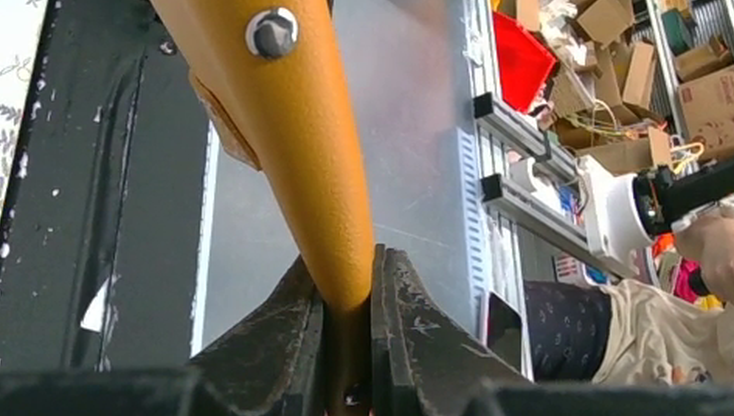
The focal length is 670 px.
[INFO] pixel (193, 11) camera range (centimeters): 8
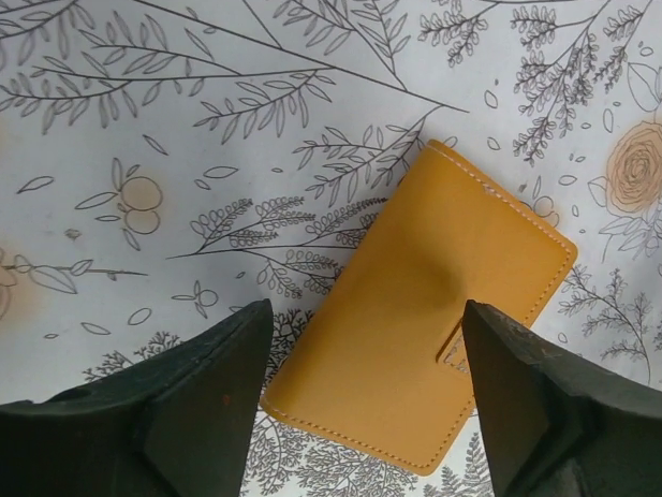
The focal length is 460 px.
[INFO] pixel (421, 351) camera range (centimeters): 16
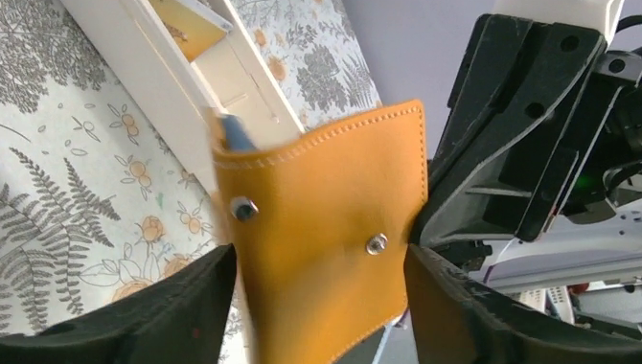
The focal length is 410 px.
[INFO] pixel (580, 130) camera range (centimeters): 20
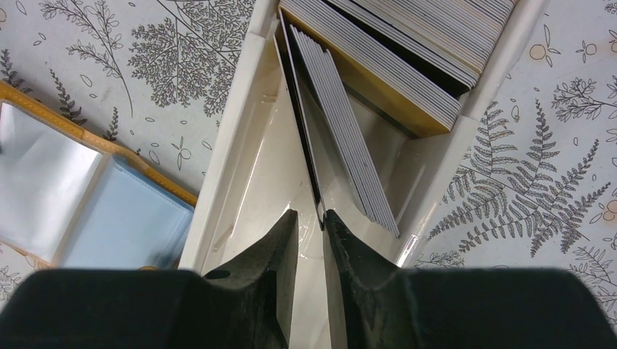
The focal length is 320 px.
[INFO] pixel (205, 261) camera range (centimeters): 16
